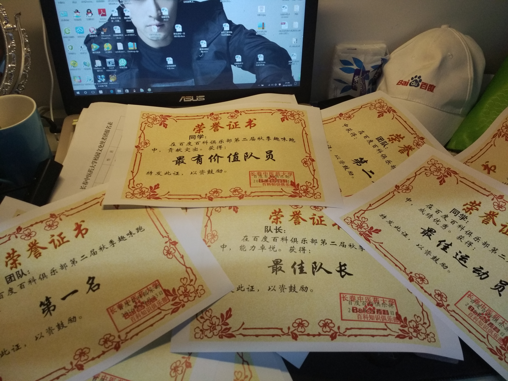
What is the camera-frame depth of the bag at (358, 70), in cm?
74.0
